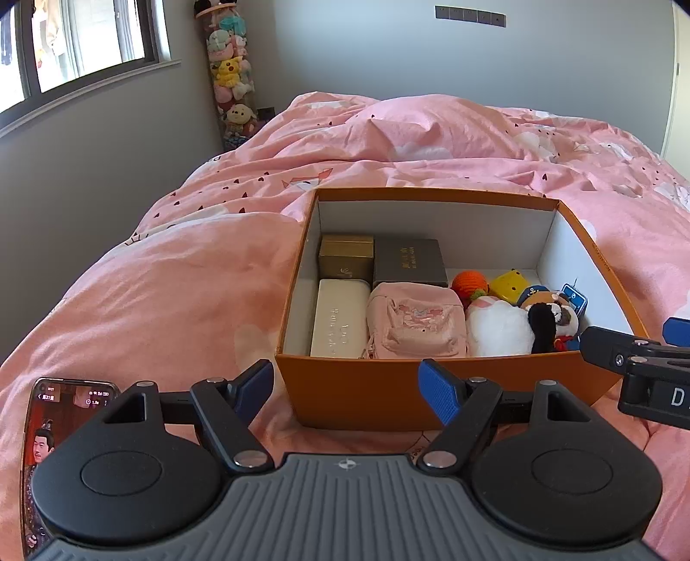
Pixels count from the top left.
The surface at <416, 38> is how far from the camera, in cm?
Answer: From where the picture was taken, the surface at <416, 38> is about 143.7 cm away.
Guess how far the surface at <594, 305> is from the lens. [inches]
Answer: The surface at <594, 305> appears at a camera distance of 10.0 in.
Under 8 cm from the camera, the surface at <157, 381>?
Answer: no
